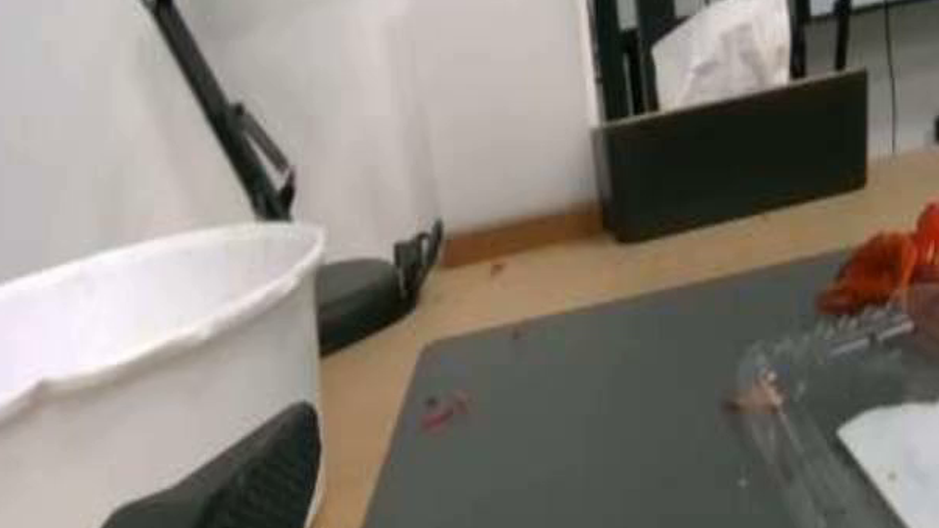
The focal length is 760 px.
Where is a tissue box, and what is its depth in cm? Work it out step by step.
Pixel: (682, 168)
Edges: (599, 186), (866, 129)
Size in pixels = √((866 − 599)² + (186 − 129)²) = 273 px
Real size ≈ 23.8 cm
Depth = focal length × real size / size in pixels = 760 × 23.8 / 273 = 66.3 cm
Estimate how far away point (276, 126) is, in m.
0.737
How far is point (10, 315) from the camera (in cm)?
39.4
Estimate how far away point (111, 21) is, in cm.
70.5
